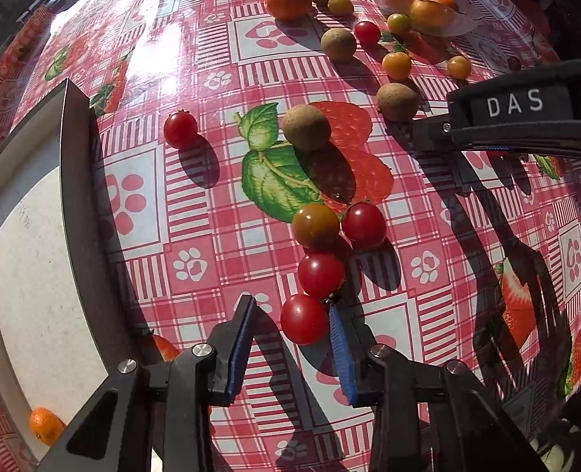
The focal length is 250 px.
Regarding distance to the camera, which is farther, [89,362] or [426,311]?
[426,311]

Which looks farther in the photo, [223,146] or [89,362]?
[223,146]

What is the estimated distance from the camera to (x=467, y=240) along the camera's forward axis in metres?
0.133

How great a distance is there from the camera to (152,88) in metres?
0.148

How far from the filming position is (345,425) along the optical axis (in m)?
0.116

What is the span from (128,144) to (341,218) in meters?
0.147

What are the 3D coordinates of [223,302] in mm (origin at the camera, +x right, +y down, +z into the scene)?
(-35, 35, 127)

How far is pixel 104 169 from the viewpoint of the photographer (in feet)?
0.449

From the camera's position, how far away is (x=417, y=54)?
0.517ft

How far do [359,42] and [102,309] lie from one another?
0.840ft

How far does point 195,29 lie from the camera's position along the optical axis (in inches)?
6.24

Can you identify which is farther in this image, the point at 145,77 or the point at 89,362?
the point at 145,77

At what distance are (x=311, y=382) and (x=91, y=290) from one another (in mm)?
128

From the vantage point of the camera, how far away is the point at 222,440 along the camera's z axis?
0.113 meters

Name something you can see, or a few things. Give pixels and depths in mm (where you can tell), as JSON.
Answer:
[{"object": "small orange fruit", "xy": [44, 425]}, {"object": "grey tray", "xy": [79, 186], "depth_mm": 118}]

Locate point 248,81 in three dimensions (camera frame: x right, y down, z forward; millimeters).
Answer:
(-28, -103, 147)

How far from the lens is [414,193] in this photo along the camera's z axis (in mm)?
136

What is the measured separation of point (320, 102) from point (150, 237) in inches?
5.20
